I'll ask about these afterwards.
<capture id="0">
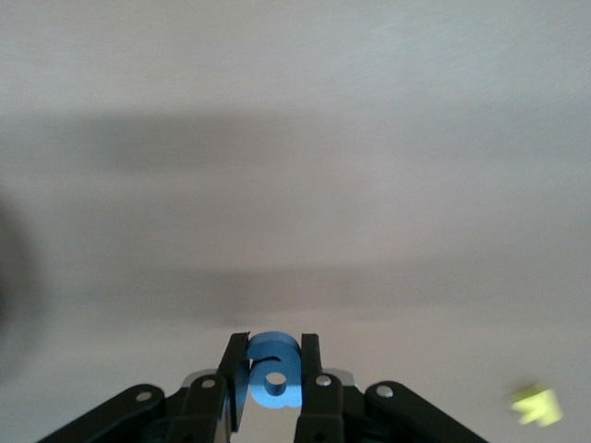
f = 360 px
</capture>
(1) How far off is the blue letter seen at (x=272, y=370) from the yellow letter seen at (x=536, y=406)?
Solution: My estimate is 0.233 meters.
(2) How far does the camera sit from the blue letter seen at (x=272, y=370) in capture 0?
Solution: Approximately 0.148 meters.
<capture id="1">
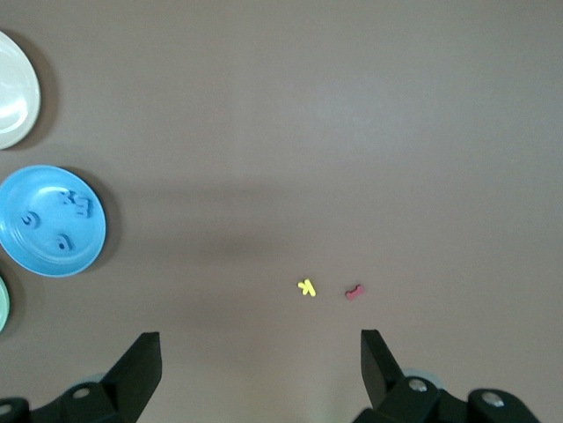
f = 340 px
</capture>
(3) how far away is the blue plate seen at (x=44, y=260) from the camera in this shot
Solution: The blue plate seen at (x=44, y=260) sits about 0.616 meters away.
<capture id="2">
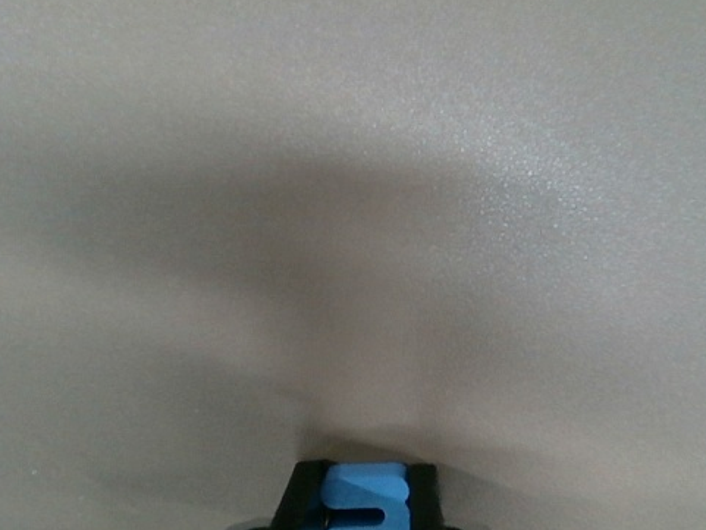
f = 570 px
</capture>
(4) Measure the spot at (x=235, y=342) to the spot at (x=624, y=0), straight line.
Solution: About 0.128 meters apart.
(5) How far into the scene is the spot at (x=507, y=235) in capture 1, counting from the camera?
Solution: 0.592 meters or so.
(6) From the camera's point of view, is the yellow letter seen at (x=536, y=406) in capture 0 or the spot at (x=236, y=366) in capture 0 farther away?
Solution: The yellow letter seen at (x=536, y=406) in capture 0, it's more distant.
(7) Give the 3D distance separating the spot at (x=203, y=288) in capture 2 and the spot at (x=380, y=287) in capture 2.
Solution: My estimate is 0.045 meters.
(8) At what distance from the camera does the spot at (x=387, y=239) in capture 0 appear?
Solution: Somewhere near 0.220 meters.
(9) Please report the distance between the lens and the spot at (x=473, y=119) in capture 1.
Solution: Looks like 0.558 meters.
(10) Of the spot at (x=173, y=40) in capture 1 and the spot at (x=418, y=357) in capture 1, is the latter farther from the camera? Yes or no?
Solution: yes
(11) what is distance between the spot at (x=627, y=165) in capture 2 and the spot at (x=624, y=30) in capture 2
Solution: 0.032 meters
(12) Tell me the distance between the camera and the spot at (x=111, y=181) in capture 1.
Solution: That's 0.597 meters.
